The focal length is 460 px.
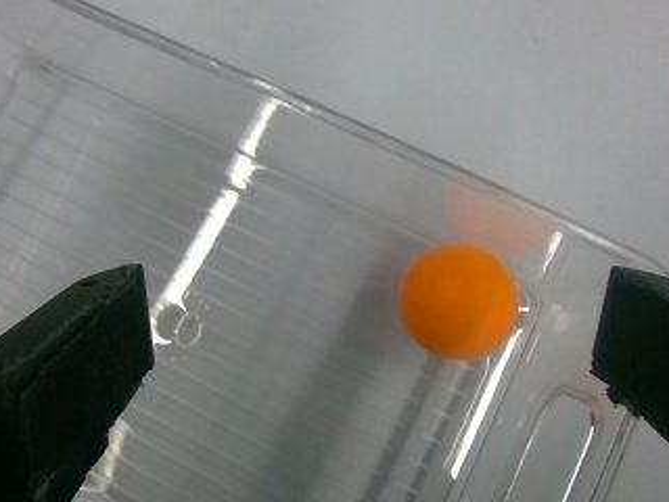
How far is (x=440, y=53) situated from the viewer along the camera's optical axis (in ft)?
0.661

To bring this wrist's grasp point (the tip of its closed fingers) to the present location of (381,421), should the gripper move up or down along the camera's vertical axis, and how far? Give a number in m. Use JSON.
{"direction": "down", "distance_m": 0.061}

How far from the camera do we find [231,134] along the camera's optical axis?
20.1cm

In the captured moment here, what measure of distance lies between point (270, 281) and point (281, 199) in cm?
3.5

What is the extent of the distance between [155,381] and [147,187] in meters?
0.084

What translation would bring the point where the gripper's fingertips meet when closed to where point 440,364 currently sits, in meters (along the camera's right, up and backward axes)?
(0.034, -0.039, -0.071)

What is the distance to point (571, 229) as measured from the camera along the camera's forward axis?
0.624 ft

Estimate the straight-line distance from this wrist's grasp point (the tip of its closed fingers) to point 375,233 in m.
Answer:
0.080

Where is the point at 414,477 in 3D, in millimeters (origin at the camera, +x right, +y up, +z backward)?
(32, -90, -180)

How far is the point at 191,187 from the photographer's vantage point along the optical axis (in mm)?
197

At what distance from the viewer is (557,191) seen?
0.192 m

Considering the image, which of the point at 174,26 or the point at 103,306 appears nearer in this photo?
the point at 103,306

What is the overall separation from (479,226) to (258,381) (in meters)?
0.113

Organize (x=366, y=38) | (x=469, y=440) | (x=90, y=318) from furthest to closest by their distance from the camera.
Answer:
(x=366, y=38) > (x=469, y=440) > (x=90, y=318)

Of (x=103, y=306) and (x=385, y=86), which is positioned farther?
(x=385, y=86)

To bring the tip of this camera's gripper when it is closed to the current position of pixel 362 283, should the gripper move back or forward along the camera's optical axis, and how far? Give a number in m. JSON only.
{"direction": "forward", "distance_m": 0.076}

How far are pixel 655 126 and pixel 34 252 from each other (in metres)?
0.275

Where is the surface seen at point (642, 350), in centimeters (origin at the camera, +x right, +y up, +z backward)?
(5.3, -1.7, -7.8)

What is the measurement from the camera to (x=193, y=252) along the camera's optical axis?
0.194m

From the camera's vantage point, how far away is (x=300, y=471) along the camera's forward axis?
0.598 feet

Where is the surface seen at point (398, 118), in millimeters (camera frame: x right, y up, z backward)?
(28, 58, -199)

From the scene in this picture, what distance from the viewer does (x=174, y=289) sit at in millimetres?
193

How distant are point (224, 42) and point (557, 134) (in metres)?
0.153

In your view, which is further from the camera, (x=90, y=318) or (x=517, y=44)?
(x=517, y=44)

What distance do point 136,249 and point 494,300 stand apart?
14.6cm

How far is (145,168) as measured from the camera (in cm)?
20.0

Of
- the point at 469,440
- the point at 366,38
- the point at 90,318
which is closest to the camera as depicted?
the point at 90,318
